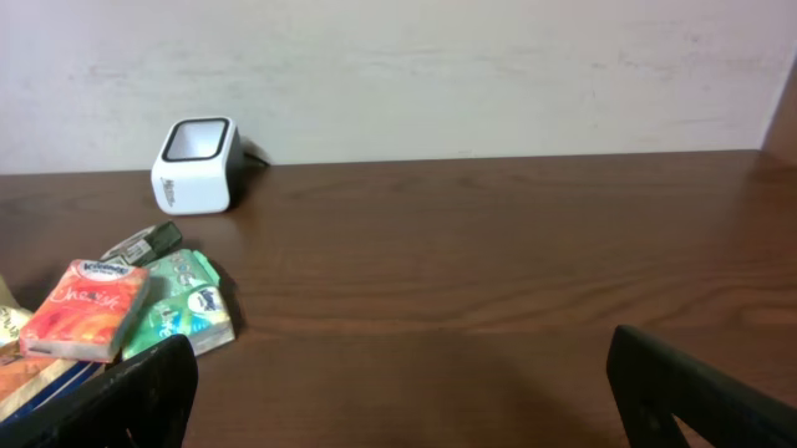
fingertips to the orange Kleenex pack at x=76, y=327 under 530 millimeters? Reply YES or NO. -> YES
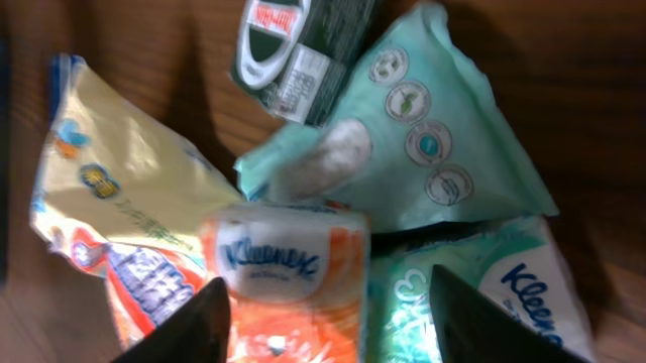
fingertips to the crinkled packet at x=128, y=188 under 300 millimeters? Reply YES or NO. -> YES
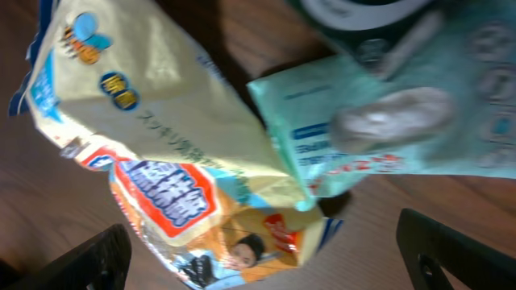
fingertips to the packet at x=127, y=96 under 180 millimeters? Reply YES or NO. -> YES
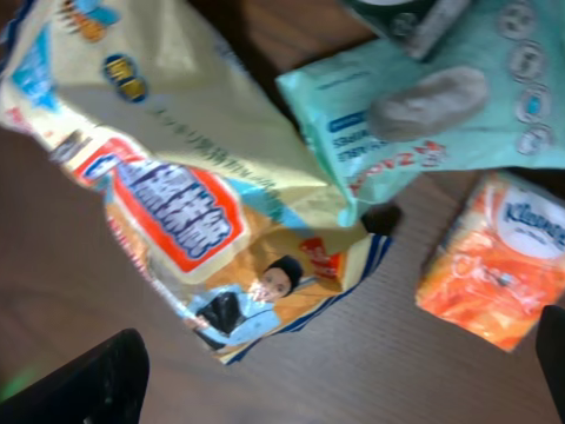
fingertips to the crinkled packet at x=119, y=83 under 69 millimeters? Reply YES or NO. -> NO
